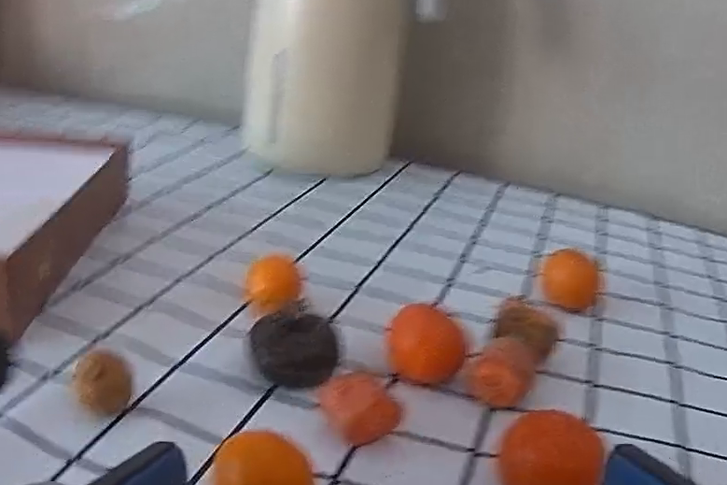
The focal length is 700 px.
Is the dark round fruit located at (293, 345) narrow enough to fit in the gripper, which opens to 1.8 cm? (Y/N)
N.
In screen terms, is the smooth orange located at (547, 450) up or down from the dark round fruit located at (293, 345)?
down
Versus the smooth orange located at (547, 450), is the tangerine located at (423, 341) further right or further left in the image?
left
With the gripper camera view in mind, would the tangerine be narrower than 1.9 cm? (Y/N)
N.
In the camera image, is the smooth orange located at (547, 450) up or down from the tangerine?
down
In image coordinates, is the dark round fruit located at (293, 345) located right or left of the tangerine?
left
